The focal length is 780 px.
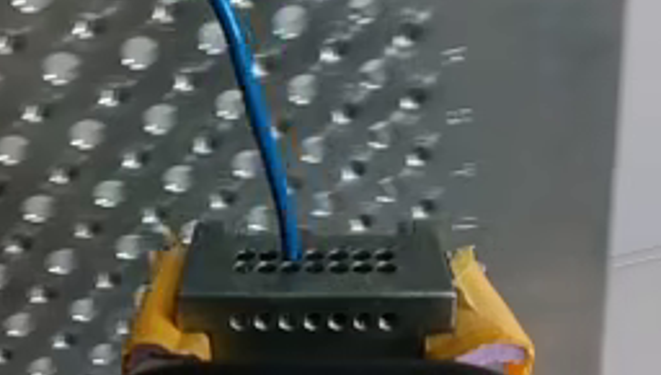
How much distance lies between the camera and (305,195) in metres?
0.232

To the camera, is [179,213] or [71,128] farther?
[179,213]

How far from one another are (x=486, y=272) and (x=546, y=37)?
84mm

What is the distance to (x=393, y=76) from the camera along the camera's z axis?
8.45 inches

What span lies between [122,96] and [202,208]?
0.139ft

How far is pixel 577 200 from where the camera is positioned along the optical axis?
9.95 inches

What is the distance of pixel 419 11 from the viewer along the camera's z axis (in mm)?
205

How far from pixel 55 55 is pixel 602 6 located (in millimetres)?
146

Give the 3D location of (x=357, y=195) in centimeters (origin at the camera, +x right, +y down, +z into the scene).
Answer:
(0.8, 0.2, 23.5)

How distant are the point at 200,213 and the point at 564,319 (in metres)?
0.140

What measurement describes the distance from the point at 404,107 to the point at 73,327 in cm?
12.3

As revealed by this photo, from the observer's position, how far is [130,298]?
0.241 m

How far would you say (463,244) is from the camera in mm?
255

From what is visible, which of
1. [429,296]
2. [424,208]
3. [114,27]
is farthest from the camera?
[424,208]

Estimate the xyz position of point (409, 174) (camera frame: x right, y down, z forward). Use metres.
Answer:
(0.024, -0.004, 0.235)

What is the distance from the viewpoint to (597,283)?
27.6cm

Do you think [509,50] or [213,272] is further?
[509,50]

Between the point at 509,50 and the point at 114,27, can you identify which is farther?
the point at 509,50

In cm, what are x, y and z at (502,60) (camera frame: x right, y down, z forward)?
(4.8, -3.5, 21.9)

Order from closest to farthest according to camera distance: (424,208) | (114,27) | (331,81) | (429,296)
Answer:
(429,296)
(114,27)
(331,81)
(424,208)

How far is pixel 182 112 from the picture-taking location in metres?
0.208

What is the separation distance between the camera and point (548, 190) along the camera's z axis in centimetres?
24.8

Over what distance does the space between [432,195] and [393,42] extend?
0.177ft
